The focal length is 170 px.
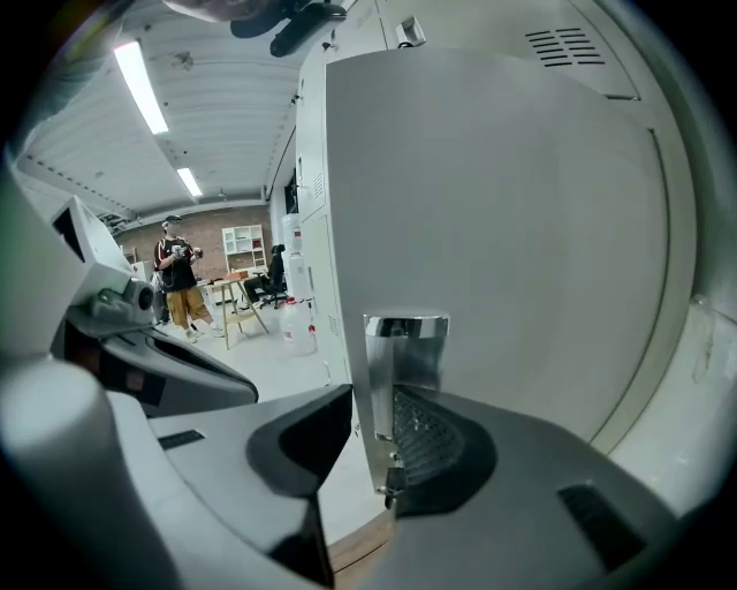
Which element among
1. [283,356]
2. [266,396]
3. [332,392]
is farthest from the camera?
[283,356]

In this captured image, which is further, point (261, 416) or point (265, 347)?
point (265, 347)

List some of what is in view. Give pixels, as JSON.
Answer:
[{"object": "small chrome handle plate", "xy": [407, 345]}, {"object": "pale grey metal locker door", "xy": [507, 207]}]

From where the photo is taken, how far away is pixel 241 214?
3516 millimetres

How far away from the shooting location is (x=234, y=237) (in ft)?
11.391

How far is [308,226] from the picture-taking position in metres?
0.583

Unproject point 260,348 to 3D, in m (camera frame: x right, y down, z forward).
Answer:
(-1.259, 0.575, 1.734)

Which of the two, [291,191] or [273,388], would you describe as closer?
[273,388]

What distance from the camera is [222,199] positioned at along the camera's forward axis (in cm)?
310.1

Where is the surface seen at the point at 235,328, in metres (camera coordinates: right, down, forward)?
(-2.119, 0.484, 2.274)

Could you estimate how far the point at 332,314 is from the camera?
22.30 inches

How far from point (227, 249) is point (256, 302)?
1.654 meters

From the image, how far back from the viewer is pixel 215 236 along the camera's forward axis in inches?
127.32

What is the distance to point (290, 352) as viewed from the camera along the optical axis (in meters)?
1.492

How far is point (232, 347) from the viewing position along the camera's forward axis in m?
1.785

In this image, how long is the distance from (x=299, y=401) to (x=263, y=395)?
1.482m

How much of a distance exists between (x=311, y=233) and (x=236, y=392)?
57.2 centimetres

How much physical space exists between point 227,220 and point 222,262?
1032 mm
